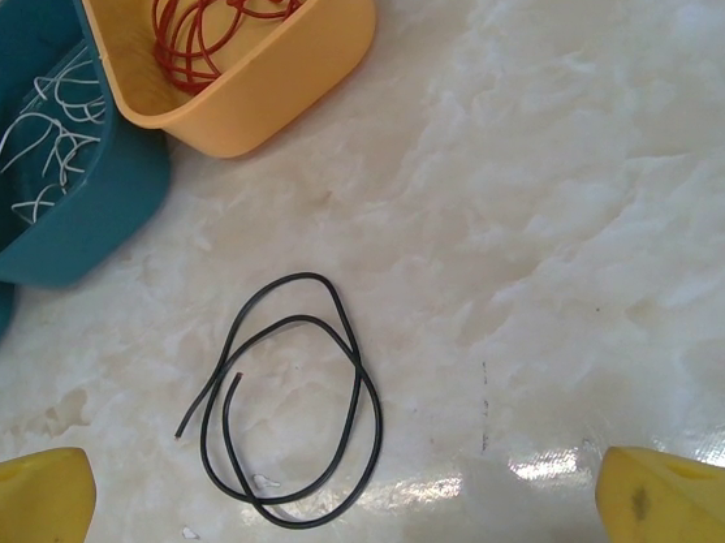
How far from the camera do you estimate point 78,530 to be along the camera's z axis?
0.284 feet

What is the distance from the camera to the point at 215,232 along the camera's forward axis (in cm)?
31.9

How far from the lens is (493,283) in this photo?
23.8 centimetres

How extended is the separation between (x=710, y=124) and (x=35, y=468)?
0.856ft

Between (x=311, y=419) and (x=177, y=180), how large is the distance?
0.20 metres

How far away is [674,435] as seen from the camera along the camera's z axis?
7.56 inches

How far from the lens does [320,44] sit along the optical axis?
0.27 meters

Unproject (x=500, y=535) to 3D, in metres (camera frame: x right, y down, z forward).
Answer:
(0.055, 0.106, 0.205)

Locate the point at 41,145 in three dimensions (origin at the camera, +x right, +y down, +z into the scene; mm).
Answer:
(-276, -109, 427)

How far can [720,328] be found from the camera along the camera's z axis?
197 mm

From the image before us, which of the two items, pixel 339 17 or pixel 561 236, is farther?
pixel 339 17

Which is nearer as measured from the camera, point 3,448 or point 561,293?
point 561,293

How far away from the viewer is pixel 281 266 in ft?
0.95

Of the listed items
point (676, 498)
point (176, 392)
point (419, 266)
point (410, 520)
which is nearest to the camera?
point (676, 498)

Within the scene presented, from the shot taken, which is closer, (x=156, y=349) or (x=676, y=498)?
(x=676, y=498)

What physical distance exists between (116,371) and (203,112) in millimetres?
172

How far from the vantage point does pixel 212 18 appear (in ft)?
1.24

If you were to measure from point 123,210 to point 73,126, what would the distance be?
0.15 meters

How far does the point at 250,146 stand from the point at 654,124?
0.701ft

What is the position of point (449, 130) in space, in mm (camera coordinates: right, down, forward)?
(45, -74, 271)

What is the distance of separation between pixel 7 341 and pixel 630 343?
413 millimetres

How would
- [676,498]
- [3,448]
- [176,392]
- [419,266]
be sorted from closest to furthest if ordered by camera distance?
[676,498], [419,266], [176,392], [3,448]

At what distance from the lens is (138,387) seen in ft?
1.01
